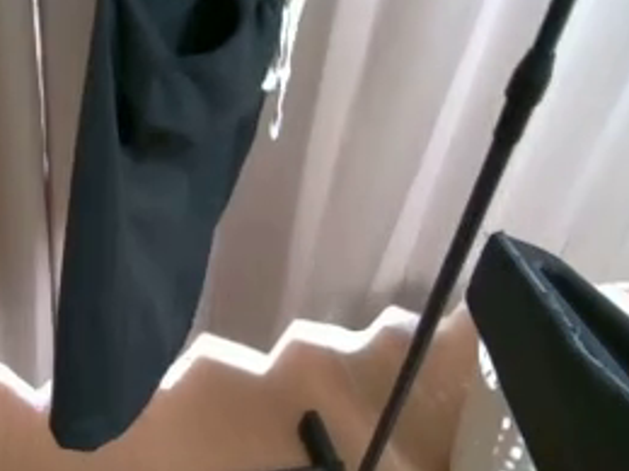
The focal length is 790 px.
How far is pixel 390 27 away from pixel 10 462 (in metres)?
0.953

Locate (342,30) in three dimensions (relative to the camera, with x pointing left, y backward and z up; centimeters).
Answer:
(-3.1, -120.8, 29.3)

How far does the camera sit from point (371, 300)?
164.8 centimetres

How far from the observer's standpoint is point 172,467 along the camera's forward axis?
4.524 feet

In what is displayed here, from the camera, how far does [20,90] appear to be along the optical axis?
40.83 inches

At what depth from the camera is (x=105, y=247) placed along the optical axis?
22.99 inches

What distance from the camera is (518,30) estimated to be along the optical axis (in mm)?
1360

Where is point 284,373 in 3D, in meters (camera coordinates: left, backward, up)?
(0.065, -1.602, -0.275)

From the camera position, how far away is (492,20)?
1.328m

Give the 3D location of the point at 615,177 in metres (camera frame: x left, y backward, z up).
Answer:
(-0.548, -1.684, 0.104)

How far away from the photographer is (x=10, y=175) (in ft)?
3.628

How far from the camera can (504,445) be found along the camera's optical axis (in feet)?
4.116

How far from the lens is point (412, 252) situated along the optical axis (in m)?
1.656

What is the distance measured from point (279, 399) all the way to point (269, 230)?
0.352 metres

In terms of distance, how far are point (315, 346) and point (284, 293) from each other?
0.205m

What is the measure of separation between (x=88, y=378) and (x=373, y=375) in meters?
1.084

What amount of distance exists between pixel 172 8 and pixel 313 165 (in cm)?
79.2
